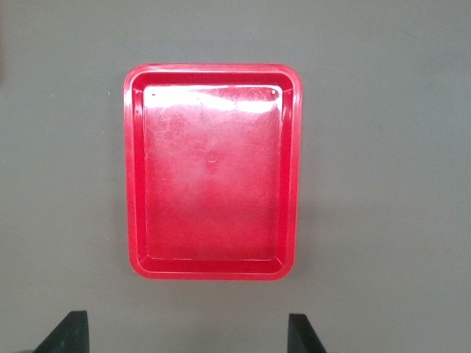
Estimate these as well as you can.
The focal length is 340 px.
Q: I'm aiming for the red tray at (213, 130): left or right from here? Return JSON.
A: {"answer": "right"}
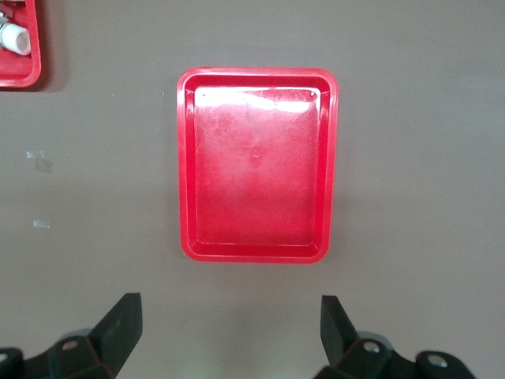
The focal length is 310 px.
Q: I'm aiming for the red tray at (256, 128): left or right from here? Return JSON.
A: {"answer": "right"}
